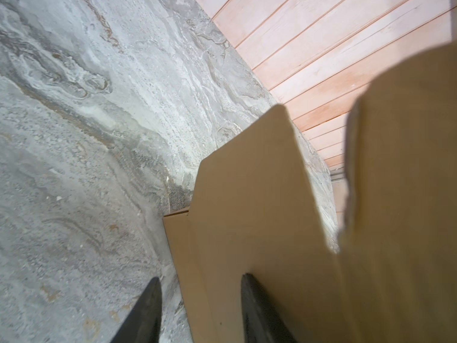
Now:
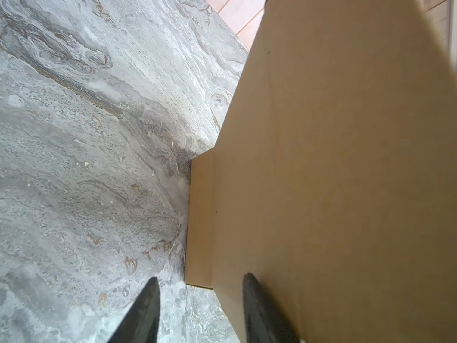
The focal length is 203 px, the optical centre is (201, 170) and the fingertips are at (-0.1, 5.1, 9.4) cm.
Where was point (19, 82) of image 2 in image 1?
out of view
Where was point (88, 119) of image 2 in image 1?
[72, 146]
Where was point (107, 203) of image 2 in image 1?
[75, 247]
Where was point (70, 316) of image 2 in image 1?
out of view
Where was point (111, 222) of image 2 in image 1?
[76, 272]
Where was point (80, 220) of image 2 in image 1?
[36, 268]
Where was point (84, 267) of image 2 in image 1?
[27, 332]
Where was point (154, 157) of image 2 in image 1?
[143, 193]
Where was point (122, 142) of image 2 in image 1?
[107, 174]
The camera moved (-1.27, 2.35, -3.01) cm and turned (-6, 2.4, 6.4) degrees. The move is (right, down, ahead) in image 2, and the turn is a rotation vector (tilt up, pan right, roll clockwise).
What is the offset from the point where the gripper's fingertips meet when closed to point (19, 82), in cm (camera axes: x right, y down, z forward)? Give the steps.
Same point in image 1: out of view, so can't triangulate
Depth by eye ≈ 17.5 cm
Right of the camera ≈ -15.7 cm
Down from the camera ≈ -7.2 cm
From the fingertips = (right, down, depth) - fingertips = (-15.7, -7.2, 17.5) - (-0.1, 5.1, 9.4) = (-15.6, -12.3, 8.1) cm
If I closed now, would that point be between the fingertips? no
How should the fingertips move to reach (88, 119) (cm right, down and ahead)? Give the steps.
Same point in image 1: (72, 146)
Lens distortion: small
With the camera's turn undone = (72, 146) rotated by (6, -2.4, -6.4) degrees = (55, 139)
Parallax in x = 55 - 88 = -33 px
Pixels from centre = 55 - 201 = -146 px
Depth = (focal length × move right - pixels from centre × move ahead) / parallax = (203 × (-1.27) - (-146) × (-3.01)) / (-33) = (-257.81 - 439.46) / (-33) = -697.27 / (-33) = 21.1 cm
Right of the camera ≈ -11.7 cm
Down from the camera ≈ -5.0 cm
From the fingertips = (right, down, depth) - fingertips = (-11.7, -5.0, 21.1) - (-0.1, 5.1, 9.4) = (-11.6, -10.1, 11.7) cm
If I closed now, would that point be between the fingertips? no
